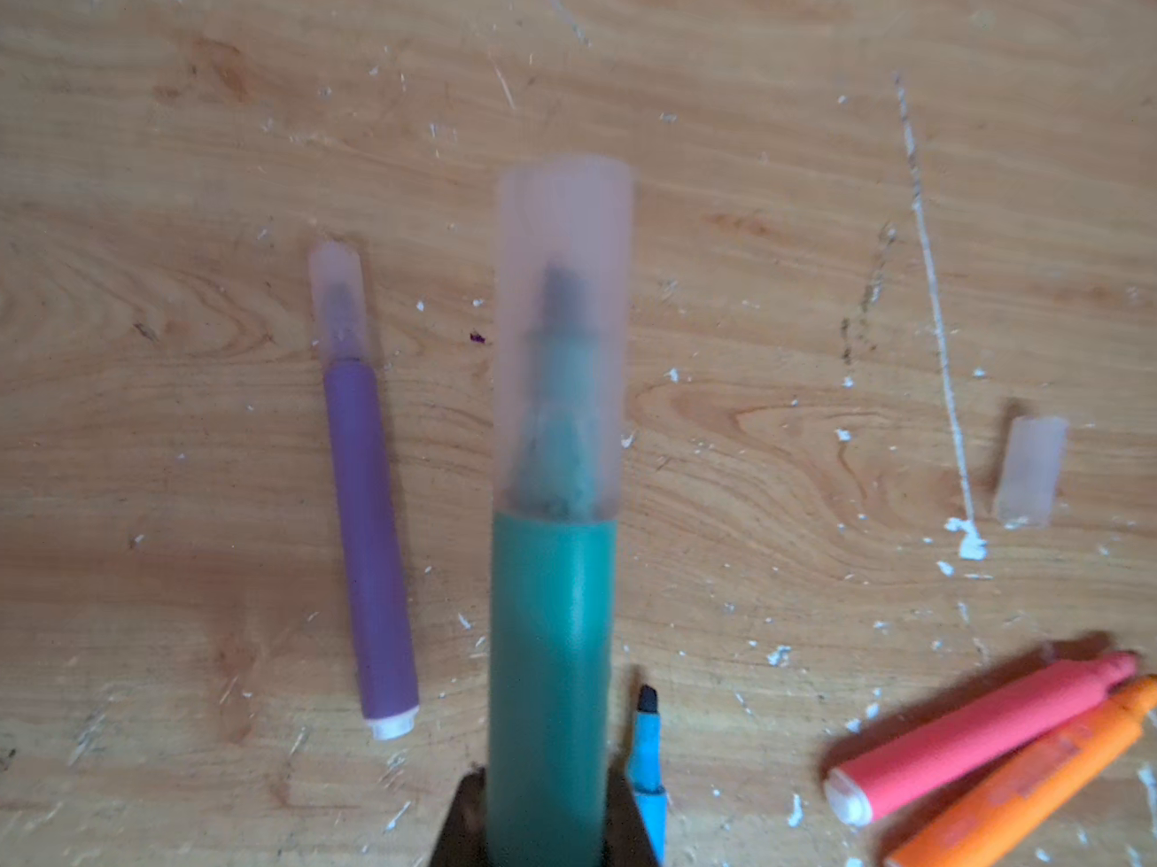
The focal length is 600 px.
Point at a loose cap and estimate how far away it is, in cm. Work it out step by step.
Location: (1031, 469)
Opposite edges: (1020, 526), (1039, 416)
Size in pixels = sqrt((1039 - 1020)^2 + (526 - 416)^2) = 112 px
True size: about 3.7 cm
Depth = focal length * true size / size in pixels = 600 * 3.7 / 112 = 19.8 cm
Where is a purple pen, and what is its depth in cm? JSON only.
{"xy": [369, 543], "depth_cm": 17.0}
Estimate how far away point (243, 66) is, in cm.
19.8
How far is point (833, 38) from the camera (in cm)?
23.9
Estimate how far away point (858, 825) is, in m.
0.189
